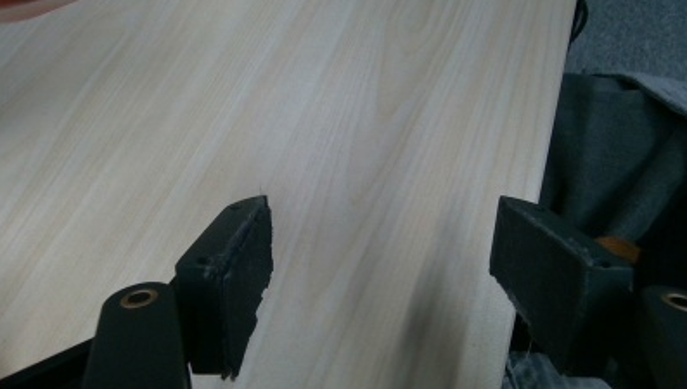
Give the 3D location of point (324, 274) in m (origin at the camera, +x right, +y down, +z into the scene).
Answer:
(-0.007, 0.031, 0.145)

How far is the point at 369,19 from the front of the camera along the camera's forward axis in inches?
7.63

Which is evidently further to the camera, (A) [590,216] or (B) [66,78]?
(A) [590,216]

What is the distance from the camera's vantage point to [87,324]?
0.15 meters

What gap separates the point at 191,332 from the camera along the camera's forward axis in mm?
69

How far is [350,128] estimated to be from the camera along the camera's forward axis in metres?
0.17

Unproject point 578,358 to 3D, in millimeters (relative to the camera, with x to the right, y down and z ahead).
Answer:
(46, 32, 71)

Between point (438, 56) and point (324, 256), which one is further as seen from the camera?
point (438, 56)

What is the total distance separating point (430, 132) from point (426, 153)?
0.41 inches

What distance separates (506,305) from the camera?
0.430ft

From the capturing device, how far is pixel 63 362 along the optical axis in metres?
0.06

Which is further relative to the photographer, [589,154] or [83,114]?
[589,154]

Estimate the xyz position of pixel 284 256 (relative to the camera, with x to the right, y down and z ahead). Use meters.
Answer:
(-0.023, 0.025, 0.149)

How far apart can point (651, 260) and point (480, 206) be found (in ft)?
0.47

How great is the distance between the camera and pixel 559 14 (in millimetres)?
179

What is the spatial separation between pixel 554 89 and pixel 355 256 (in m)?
0.11

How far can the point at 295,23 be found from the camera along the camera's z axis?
200 millimetres

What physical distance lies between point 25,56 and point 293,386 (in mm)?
239

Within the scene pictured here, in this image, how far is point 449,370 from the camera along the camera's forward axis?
0.12 metres

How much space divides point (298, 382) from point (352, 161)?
0.09 metres

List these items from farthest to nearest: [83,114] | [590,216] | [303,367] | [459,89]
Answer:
[590,216], [83,114], [459,89], [303,367]

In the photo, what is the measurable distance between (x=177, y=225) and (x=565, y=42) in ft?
0.64

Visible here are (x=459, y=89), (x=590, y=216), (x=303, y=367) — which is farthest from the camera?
(x=590, y=216)
